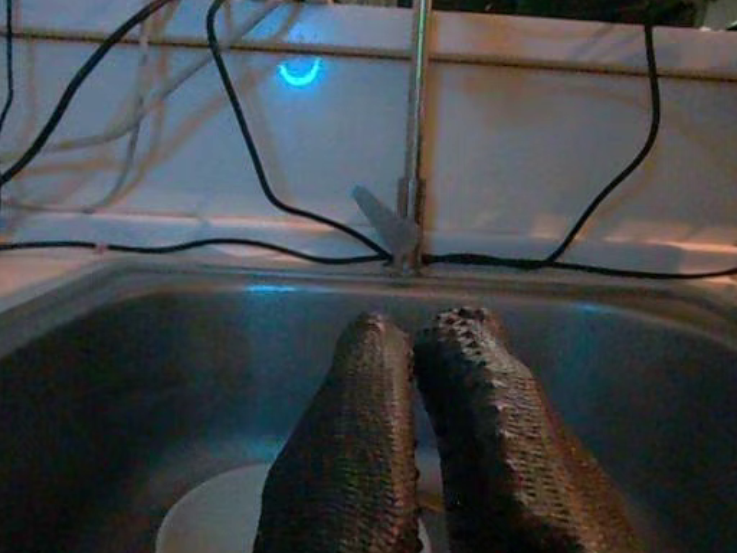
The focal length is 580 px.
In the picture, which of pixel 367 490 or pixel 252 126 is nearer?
pixel 367 490

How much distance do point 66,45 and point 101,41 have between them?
3.1 centimetres

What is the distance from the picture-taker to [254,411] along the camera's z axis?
503 millimetres

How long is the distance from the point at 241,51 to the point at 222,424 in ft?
1.083

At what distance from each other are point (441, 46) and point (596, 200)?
20.0cm

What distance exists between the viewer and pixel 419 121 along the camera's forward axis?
509 millimetres

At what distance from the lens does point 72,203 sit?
1.886 ft

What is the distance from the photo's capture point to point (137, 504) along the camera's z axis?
43.6 cm

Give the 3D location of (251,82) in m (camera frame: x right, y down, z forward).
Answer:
(-0.107, -0.176, 0.531)

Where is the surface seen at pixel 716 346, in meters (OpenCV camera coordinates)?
(0.253, 0.051, 0.412)

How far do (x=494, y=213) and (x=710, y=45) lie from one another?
0.242m

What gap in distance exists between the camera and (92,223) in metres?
0.570

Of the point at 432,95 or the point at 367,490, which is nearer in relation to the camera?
the point at 367,490

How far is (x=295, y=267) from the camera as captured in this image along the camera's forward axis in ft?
1.807

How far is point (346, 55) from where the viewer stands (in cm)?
52.4

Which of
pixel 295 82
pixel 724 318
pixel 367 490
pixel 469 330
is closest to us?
pixel 367 490

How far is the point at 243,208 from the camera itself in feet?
1.897

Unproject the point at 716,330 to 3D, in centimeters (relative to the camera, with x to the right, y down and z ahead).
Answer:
(26.3, 4.1, 42.9)

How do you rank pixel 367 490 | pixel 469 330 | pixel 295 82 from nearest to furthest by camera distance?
pixel 367 490
pixel 469 330
pixel 295 82

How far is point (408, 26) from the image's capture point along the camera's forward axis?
50.8 centimetres

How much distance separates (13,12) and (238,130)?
209mm

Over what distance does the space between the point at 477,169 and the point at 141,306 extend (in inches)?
13.04

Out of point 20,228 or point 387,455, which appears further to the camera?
point 20,228
